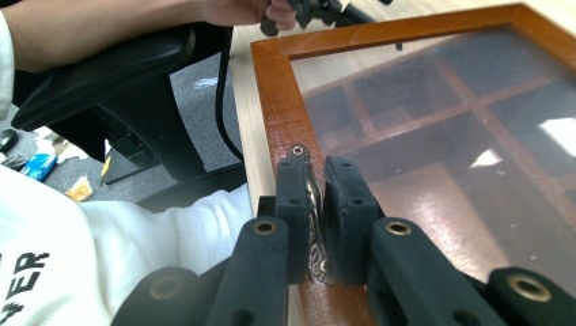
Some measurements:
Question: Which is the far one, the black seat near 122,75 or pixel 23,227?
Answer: the black seat near 122,75

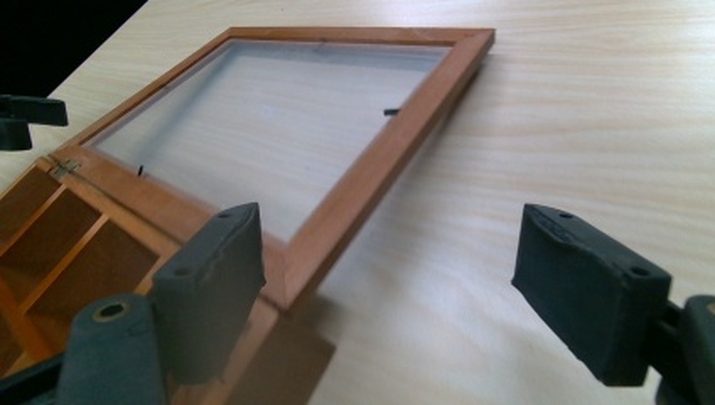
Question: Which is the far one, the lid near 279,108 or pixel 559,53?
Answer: the lid near 279,108

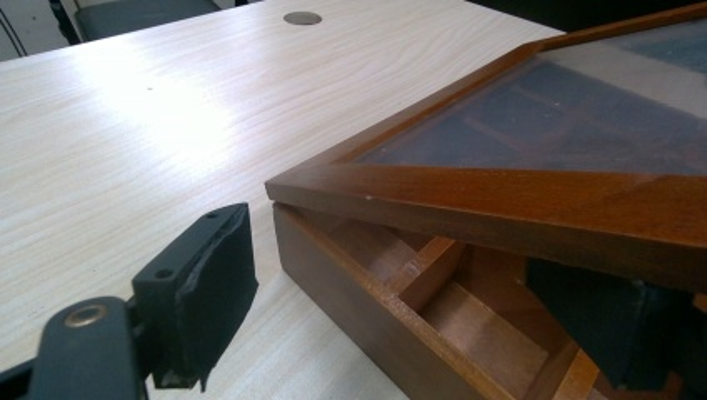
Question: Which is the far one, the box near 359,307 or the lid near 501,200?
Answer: the box

